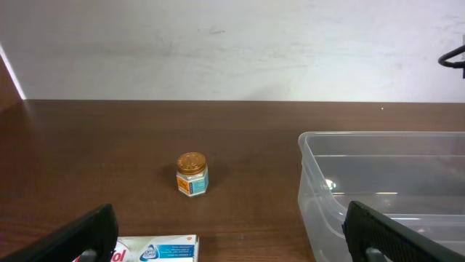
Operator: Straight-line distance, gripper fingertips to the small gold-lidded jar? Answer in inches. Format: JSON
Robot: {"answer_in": 9}
